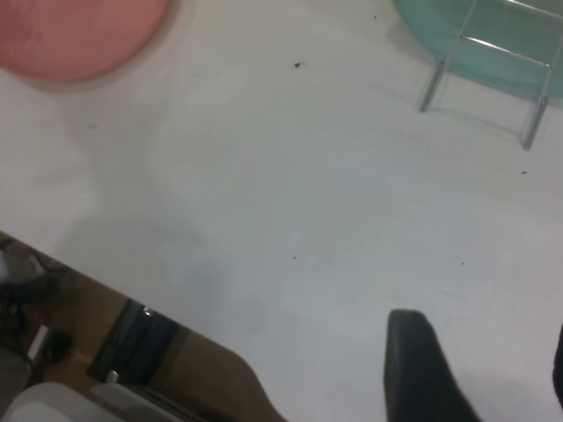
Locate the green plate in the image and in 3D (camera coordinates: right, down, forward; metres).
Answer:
(439,18), at (0.126, -0.154, 0.420)

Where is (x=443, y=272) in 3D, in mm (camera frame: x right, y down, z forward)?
(124, 43, 402)

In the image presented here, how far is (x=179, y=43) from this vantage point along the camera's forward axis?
1.642 ft

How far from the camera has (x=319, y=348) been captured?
401 millimetres

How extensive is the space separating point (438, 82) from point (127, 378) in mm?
1140

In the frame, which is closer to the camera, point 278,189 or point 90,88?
point 278,189

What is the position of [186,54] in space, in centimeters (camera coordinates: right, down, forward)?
(-8.4, -14.8, 49.6)

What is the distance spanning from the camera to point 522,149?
1.374 ft

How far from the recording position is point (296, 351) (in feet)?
1.323

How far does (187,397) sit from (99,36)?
0.994m

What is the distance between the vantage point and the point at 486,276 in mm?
396

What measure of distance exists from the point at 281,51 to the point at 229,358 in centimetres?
26.9

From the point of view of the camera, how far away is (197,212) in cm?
44.9

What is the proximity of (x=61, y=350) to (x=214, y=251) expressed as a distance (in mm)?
1176

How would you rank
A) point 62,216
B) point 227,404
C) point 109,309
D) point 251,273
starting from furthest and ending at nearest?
1. point 109,309
2. point 227,404
3. point 62,216
4. point 251,273

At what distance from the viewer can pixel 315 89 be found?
464mm

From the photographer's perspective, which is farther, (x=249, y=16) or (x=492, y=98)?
(x=249, y=16)

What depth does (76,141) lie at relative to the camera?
488 mm
